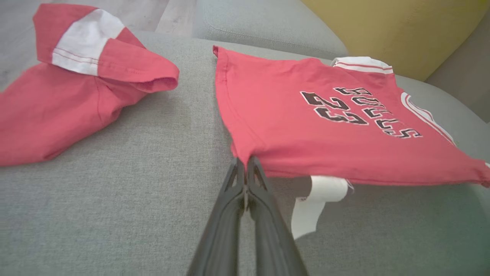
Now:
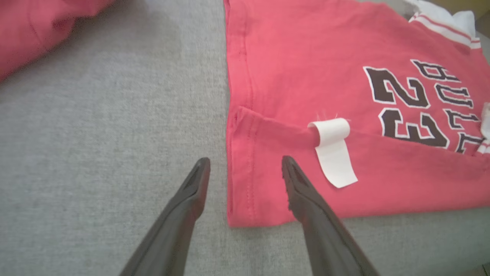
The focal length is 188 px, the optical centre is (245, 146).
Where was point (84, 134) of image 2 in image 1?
[126, 182]
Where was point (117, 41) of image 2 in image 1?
[148, 119]
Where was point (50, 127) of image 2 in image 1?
[103, 177]
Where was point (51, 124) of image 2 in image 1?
[104, 176]
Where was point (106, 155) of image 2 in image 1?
[140, 195]
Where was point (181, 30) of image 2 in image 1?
[190, 110]
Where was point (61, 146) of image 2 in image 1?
[110, 190]
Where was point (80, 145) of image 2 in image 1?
[123, 189]
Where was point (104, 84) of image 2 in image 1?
[140, 148]
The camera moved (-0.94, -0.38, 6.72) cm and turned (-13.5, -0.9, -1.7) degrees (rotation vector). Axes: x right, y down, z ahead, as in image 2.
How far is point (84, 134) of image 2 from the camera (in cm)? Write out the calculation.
Same point in image 1: (126, 182)
Lens distortion: small
Without the rotation = (126, 182) rotated by (13.5, 0.9, 1.7) degrees = (131, 134)
Shift in x = 131 − 84 = 47 px
Pixels from centre = 131 − 245 = -114 px
Depth = (focal length × move right − pixels from centre × move ahead) ÷ shift = (188 × (-0.94) − (-114) × 6.72) ÷ 47 = (-176.72 − (-766.08)) ÷ 47 = 589.36 ÷ 47 = 12.5 cm
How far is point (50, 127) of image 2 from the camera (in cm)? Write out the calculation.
Same point in image 1: (103, 177)
Lens distortion: too large to triangulate
Depth ≈ 11.5 cm
